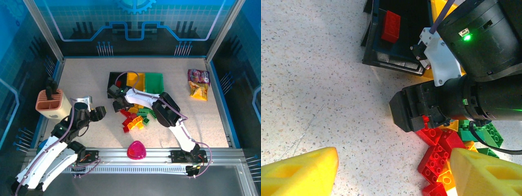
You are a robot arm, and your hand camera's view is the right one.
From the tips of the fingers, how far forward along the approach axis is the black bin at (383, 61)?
about 20.8 centimeters
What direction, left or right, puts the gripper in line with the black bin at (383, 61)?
left
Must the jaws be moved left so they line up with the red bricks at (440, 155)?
no
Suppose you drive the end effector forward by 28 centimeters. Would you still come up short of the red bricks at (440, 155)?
no
